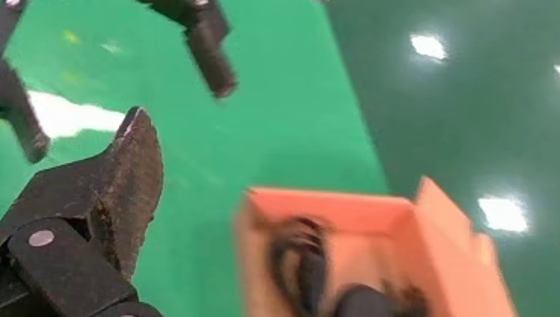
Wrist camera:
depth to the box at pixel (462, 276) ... 676mm
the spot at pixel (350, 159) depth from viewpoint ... 751mm
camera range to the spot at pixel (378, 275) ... 655mm
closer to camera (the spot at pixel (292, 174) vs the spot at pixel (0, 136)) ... the spot at pixel (0, 136)
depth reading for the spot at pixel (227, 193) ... 655mm
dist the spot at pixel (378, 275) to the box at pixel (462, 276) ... 92mm
